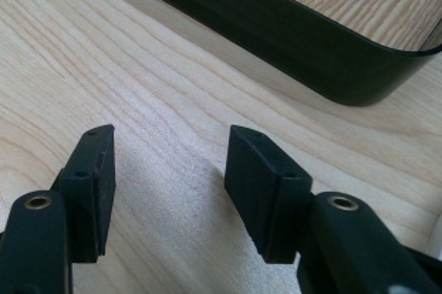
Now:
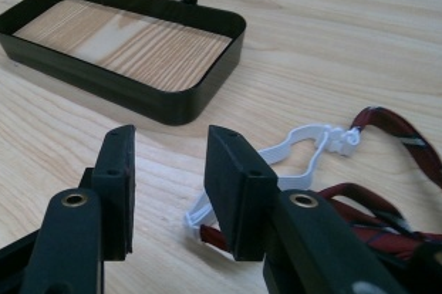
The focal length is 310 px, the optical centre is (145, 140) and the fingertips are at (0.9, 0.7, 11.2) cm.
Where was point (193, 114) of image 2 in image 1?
[379, 94]
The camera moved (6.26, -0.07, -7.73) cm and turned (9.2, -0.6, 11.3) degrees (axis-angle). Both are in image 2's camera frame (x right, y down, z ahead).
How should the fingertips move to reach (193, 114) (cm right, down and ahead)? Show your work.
Same point in image 1: (379, 94)
Lens distortion: small
With the camera's turn undone = (379, 94) rotated by (-9.2, 0.6, -11.3) degrees = (370, 99)
Parallax in x = 370 - 193 = 177 px
Pixels from centre = 370 - 145 = 225 px
Depth = (focal length × move right - pixels from centre × move ahead) / parallax = (310 × 6.26 - 225 × (-7.73)) / 177 = (1940.6 - (-1739.25)) / 177 = 3679.85 / 177 = 20.8 cm
Right of the camera = (x - centre x) × depth / focal length = (193 - 145) × 20.8 / 310 = 3.2 cm
Down from the camera = (y - centre y) × depth / focal length = (114 - 140) × 20.8 / 310 = -1.7 cm
Offset = (right, down, depth) - fingertips = (3.2, -1.7, 20.8) - (0.9, 0.7, 11.2) = (2.3, -2.4, 9.6) cm
Between the fingers? no
